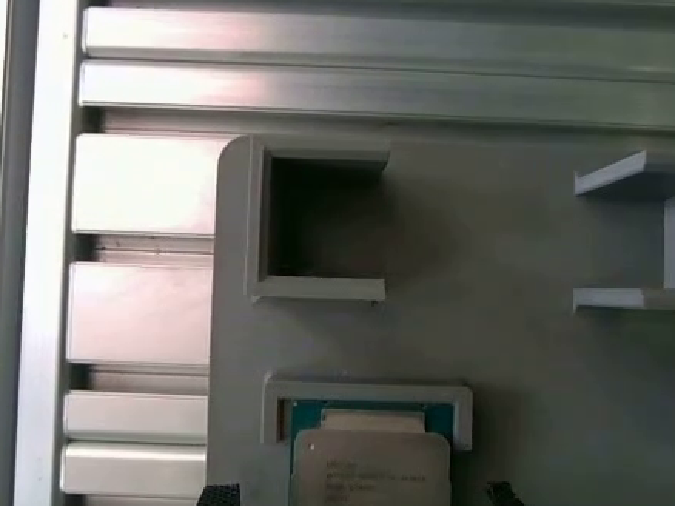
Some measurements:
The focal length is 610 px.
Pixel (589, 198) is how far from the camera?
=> 18.6 cm
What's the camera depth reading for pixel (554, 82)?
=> 19.4 cm
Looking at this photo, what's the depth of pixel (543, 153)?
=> 18.7 cm
